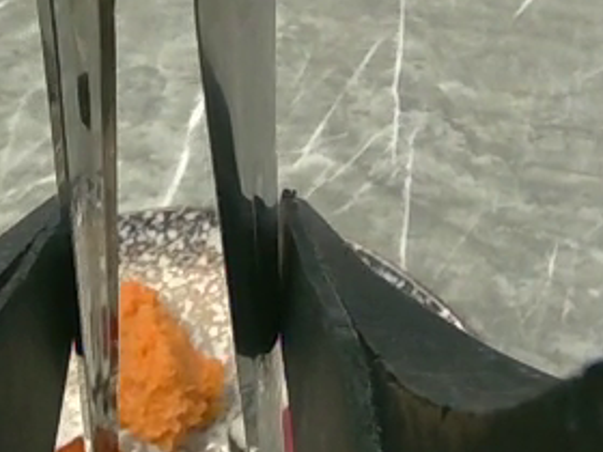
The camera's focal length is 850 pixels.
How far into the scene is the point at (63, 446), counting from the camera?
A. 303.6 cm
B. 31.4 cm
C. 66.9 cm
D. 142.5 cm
B
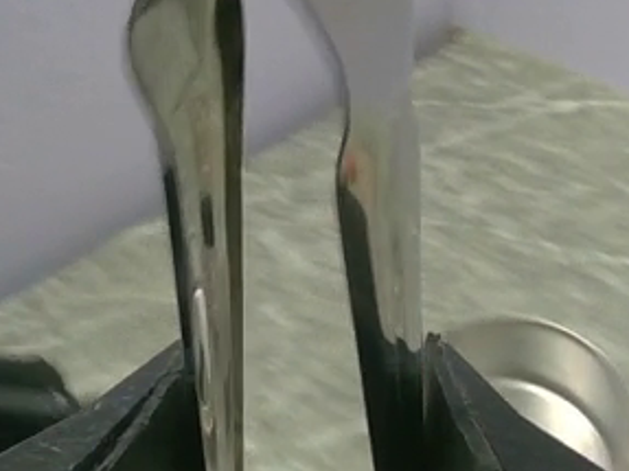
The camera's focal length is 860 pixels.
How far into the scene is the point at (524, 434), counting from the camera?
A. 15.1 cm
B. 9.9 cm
B
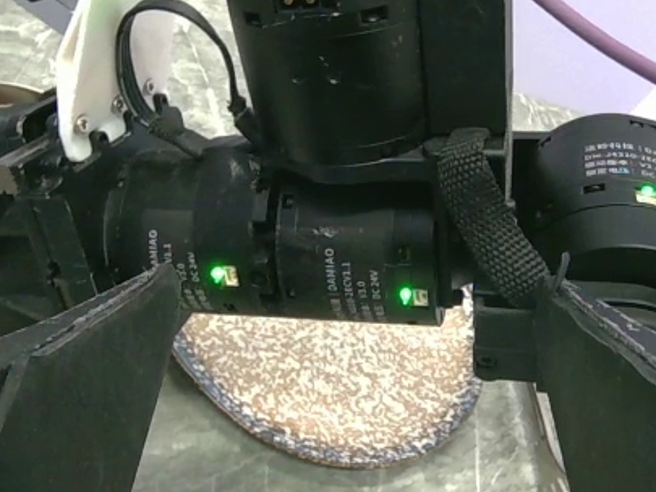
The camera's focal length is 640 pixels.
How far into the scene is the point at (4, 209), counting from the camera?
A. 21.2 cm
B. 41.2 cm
A
